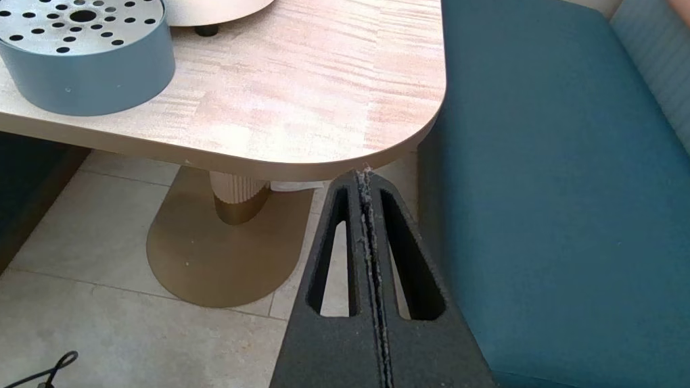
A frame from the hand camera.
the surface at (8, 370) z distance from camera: 839 millimetres
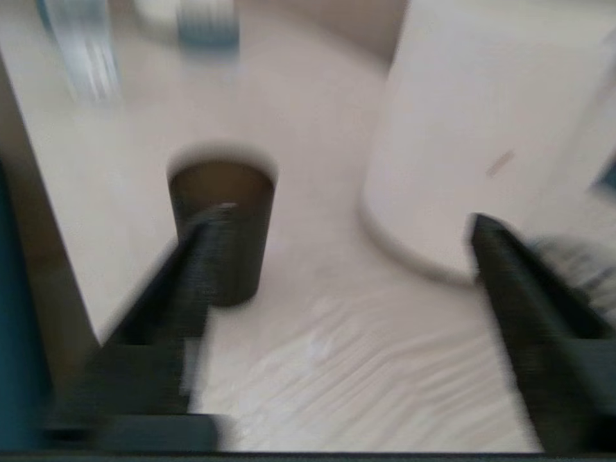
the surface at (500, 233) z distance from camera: 118 millimetres
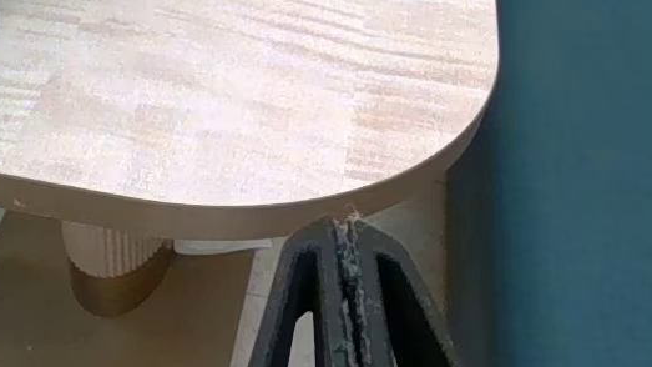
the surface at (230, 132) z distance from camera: 329 millimetres
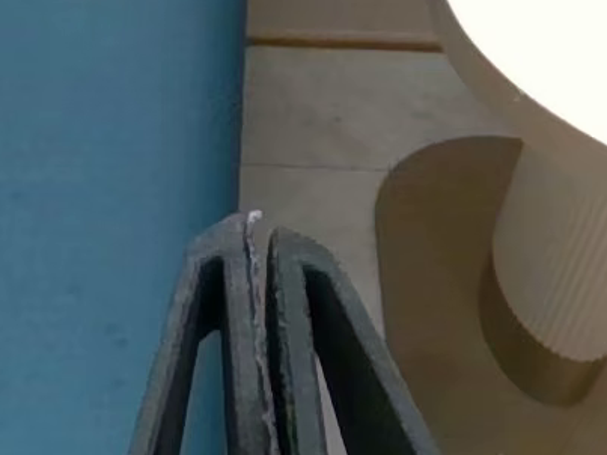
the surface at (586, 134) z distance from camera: 391 millimetres
